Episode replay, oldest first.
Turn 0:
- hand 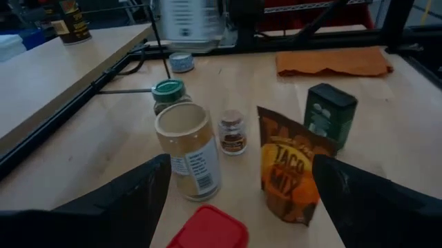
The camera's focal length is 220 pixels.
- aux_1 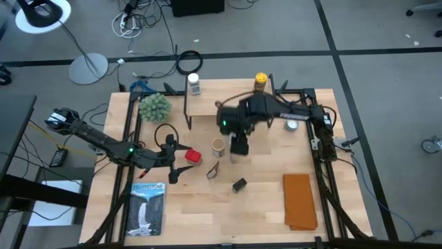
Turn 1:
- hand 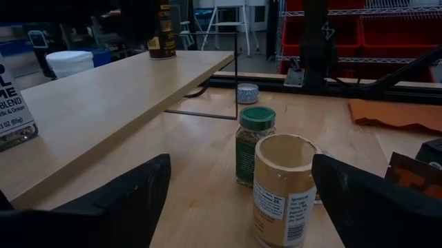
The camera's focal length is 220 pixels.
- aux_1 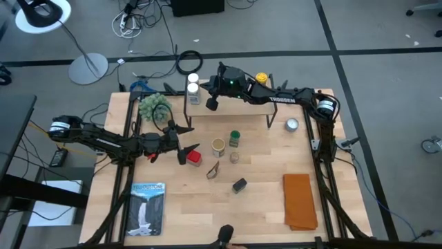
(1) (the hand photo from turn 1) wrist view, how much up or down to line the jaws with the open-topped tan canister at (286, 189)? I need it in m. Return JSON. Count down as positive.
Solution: {"down_m": 0.058}
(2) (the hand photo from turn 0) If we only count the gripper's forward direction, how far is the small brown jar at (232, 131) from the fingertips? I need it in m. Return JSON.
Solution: {"result_m": 0.198}
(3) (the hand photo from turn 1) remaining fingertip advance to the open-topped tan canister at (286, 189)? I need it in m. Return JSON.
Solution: {"result_m": 0.062}
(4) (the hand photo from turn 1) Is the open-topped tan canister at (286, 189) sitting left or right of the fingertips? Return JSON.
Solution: {"result": "right"}
